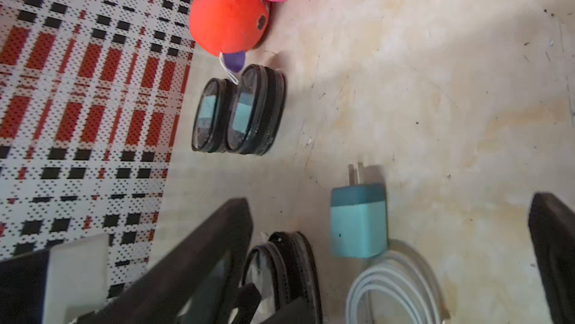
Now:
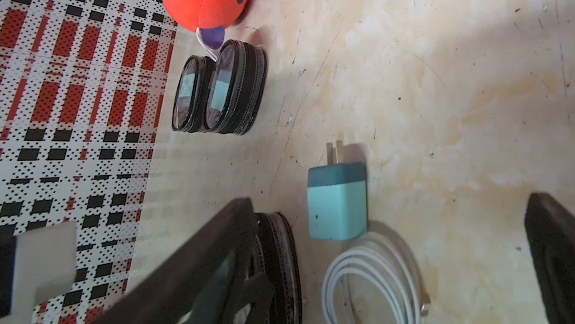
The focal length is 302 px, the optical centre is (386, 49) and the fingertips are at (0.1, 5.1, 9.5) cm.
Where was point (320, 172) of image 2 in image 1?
[342, 192]
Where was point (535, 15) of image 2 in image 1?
[543, 49]
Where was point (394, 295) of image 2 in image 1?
[416, 310]
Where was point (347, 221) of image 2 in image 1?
[368, 239]
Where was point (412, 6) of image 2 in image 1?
[427, 37]
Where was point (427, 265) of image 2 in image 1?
[447, 282]
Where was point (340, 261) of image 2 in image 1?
[363, 278]
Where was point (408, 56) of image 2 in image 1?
[424, 84]
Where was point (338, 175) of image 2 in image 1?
[360, 195]
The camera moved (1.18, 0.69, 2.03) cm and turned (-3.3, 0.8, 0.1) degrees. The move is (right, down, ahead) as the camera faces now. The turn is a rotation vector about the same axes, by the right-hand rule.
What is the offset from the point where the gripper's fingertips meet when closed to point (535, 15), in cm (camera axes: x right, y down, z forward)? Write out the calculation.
Match in image 1: (543, 49)
Lens distortion: small, but non-square pixels can throw off triangulation
Depth ≈ 17.4 cm
Right of the camera ≈ 8.6 cm
Down from the camera ≈ -1.8 cm
From the fingertips = (right, down, depth) - fingertips = (8.6, -1.8, 17.4) - (0.1, 5.1, 9.5) = (8.5, -6.9, 7.9) cm
Between the fingers? no
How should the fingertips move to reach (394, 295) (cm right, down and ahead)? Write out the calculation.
Match in image 1: (416, 310)
Lens distortion: small
With the camera's turn undone = (416, 310) rotated by (3.3, -0.8, -0.1) degrees = (411, 281)
Disparity in x = 411 - 394 = 17 px
Pixels from centre = 411 - 386 = 25 px
Depth = (focal length × move right - pixels from centre × move ahead) / disparity = (302 × 1.18 - 25 × 2.03) / 17 = (356.36 - 50.75) / 17 = 305.61 / 17 = 18.0 cm
Right of the camera ≈ 0.4 cm
Down from the camera ≈ 13.7 cm
From the fingertips = (right, down, depth) - fingertips = (0.4, 13.7, 18.0) - (0.1, 5.1, 9.5) = (0.3, 8.6, 8.5) cm
Between the fingers? no
